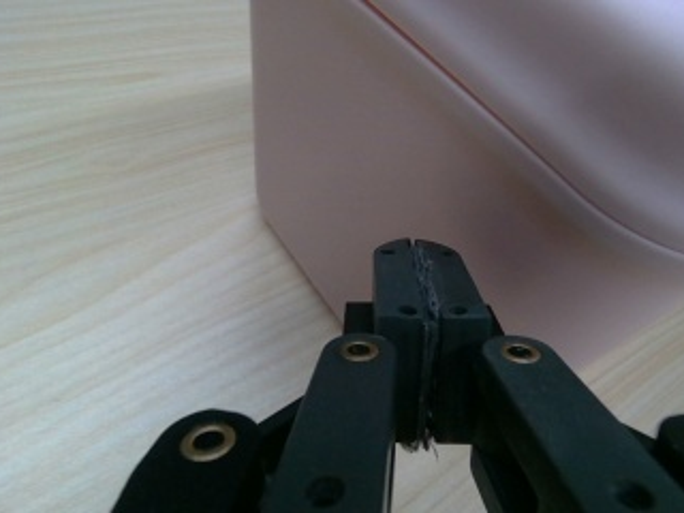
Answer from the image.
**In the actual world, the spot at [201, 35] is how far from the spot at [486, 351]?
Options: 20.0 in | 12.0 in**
12.0 in

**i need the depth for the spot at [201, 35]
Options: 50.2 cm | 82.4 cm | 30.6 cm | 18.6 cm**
30.6 cm

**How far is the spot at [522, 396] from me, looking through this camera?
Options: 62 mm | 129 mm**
62 mm

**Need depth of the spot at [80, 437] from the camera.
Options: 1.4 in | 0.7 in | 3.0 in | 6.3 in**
6.3 in

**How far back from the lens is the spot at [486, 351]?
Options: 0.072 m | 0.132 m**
0.072 m

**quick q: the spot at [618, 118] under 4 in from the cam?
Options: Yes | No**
Yes

